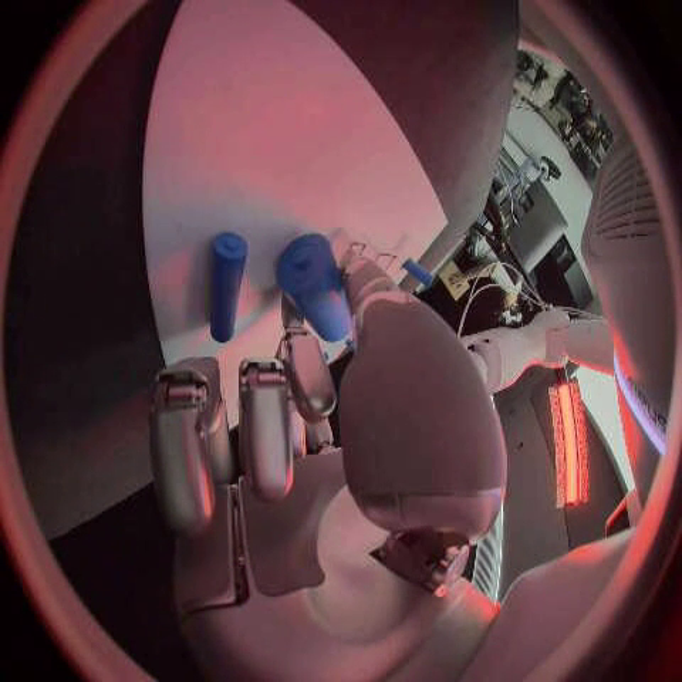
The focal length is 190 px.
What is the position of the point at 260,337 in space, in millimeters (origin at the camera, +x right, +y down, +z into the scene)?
(-62, -2, 152)

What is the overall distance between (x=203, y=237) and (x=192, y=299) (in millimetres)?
28

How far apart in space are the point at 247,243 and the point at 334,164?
0.175ft

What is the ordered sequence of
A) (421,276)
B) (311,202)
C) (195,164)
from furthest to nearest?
(421,276) > (311,202) > (195,164)

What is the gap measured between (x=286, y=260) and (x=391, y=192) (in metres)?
0.095

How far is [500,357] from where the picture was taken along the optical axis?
0.290m

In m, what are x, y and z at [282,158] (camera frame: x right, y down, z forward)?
(-0.022, -0.059, 0.063)

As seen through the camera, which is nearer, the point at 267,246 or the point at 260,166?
the point at 260,166

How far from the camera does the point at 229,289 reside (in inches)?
2.87

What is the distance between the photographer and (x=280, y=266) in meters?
0.098

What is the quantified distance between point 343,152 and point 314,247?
0.042m

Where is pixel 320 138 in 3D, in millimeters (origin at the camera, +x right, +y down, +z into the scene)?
(-7, -70, 66)

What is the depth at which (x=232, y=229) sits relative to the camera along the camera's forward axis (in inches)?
2.79

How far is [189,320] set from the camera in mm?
85

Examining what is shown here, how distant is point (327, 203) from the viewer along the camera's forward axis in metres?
0.098

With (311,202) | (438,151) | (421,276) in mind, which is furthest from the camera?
(421,276)

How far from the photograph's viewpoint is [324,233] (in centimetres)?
11.6

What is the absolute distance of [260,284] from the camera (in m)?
0.110

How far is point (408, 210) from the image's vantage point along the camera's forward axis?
0.165 m

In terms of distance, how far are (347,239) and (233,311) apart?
83 mm

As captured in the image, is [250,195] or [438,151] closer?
[250,195]

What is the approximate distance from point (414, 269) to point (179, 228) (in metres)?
0.263

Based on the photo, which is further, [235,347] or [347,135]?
[235,347]
